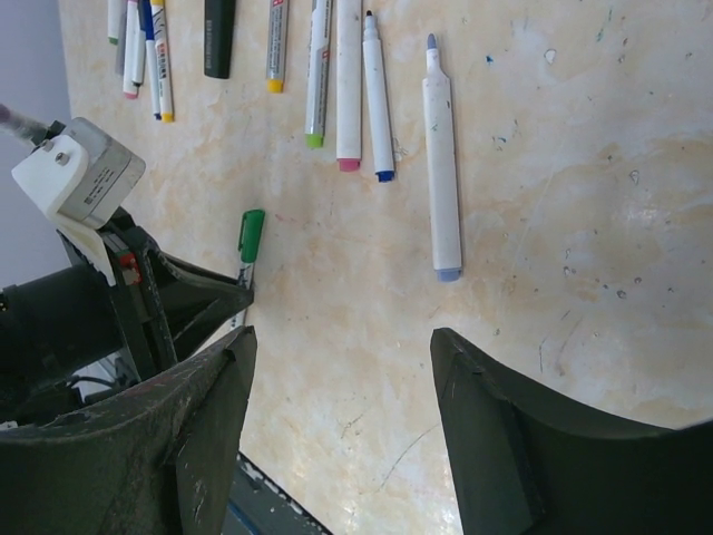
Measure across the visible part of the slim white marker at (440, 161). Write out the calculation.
True span ≈ 11.2 cm
Endpoints: (433, 35), (448, 281)
Apparent span = sqrt((448 - 433)^2 + (281 - 35)^2) = 246 px
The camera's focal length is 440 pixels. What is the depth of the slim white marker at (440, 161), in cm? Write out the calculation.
Distance = focal length * true span / apparent span = 440 * 11.2 / 246 = 20.0 cm
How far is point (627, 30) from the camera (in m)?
0.148
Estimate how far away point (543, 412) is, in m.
0.075
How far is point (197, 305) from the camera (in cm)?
29.8
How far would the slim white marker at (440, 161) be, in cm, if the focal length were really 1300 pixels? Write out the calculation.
Distance = focal length * true span / apparent span = 1300 * 11.2 / 246 = 59.2 cm
